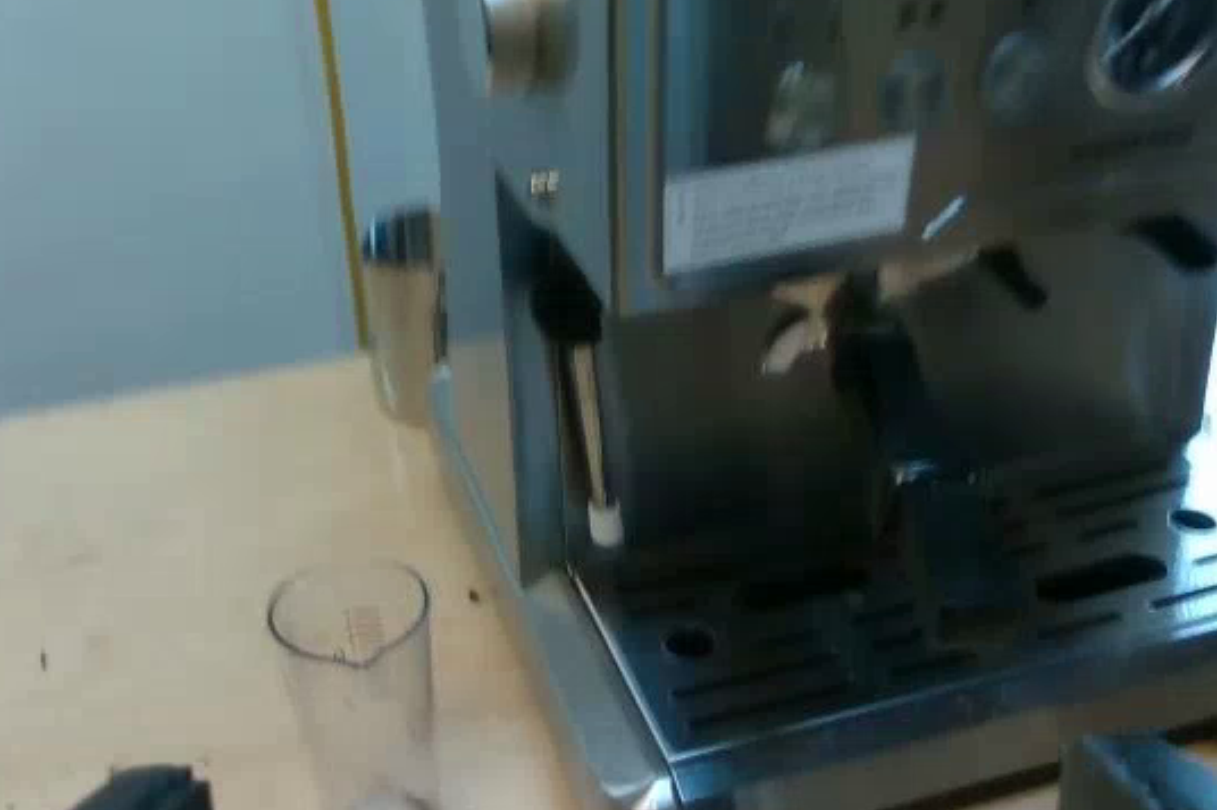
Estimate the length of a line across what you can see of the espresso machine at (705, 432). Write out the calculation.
Actual span ≈ 34.4 cm
Endpoints: (437, 432), (1199, 432)
Span in the image = 1199 − 437 = 762 px
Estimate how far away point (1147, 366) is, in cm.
58.5
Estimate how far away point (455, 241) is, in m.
0.548
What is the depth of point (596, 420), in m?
0.497
